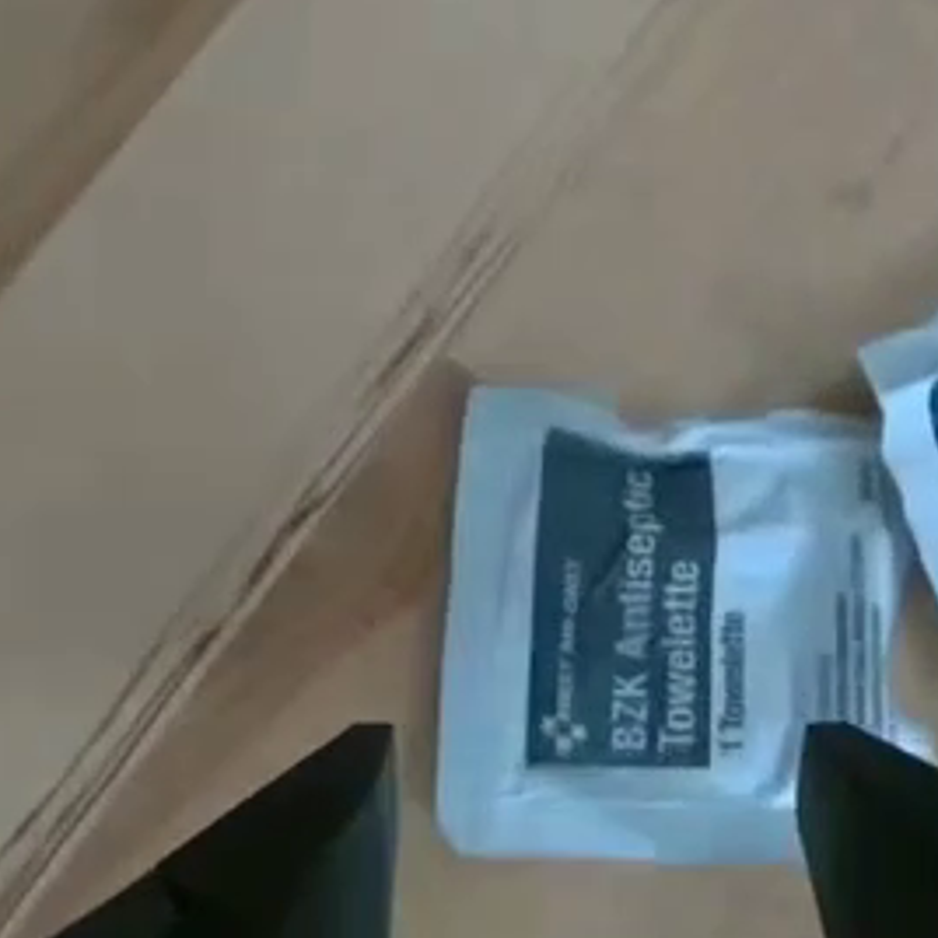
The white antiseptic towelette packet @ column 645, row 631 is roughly 5 centimetres across.
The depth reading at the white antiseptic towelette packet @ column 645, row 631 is 13 centimetres.
